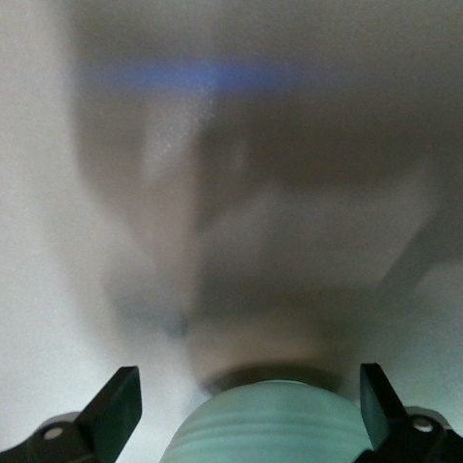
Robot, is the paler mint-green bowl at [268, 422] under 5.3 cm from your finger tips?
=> Yes
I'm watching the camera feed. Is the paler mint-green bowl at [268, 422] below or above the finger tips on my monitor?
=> Below
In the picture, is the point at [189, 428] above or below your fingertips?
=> Below
